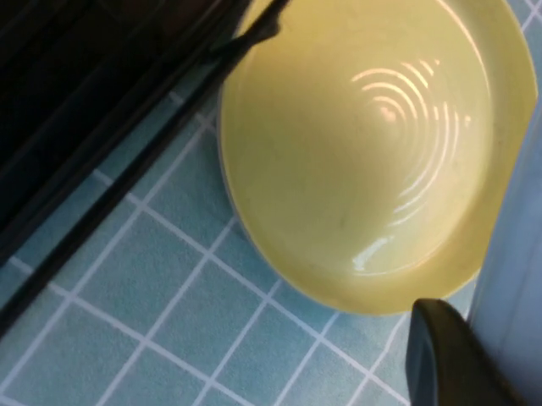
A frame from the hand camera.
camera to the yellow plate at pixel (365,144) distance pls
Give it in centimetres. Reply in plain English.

Along the camera's viewing axis, the yellow plate at pixel (365,144) is 27.5 centimetres out.

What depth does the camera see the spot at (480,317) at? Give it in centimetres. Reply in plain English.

In this image, the depth of the spot at (480,317) is roughly 10.1 centimetres.

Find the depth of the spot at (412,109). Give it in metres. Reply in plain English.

Relative to the camera, the spot at (412,109) sits at a depth of 0.286 metres.

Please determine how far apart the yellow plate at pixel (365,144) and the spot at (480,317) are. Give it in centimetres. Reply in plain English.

The yellow plate at pixel (365,144) and the spot at (480,317) are 18.2 centimetres apart.

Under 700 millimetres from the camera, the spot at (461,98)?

Yes

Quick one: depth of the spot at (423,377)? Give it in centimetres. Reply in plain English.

The estimated depth of the spot at (423,377) from the camera is 10.2 centimetres.

